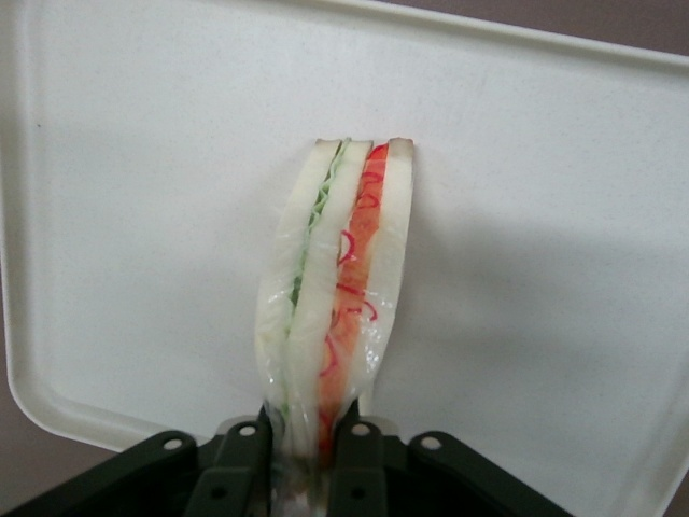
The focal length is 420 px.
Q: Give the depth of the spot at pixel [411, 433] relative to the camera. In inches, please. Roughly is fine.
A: The spot at pixel [411, 433] sits about 9 inches away.
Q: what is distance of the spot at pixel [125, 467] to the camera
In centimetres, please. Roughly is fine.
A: It's about 10 centimetres away.
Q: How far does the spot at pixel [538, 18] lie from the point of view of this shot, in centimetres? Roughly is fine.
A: Roughly 17 centimetres from the viewpoint.
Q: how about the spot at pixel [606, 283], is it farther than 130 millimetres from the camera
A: Yes.
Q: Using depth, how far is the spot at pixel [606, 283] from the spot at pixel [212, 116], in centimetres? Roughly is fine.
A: About 21 centimetres.
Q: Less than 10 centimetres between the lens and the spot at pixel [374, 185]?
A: No.
